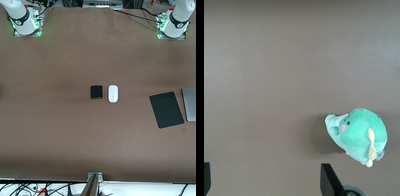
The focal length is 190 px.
Operator: Left or right of the gripper: the green plush dinosaur at (358, 135)?
Robot: Right
Operator: Report the distance the green plush dinosaur at (358, 135) lies ahead of the fingertips along the gripper's heading.
Robot: 242 millimeters
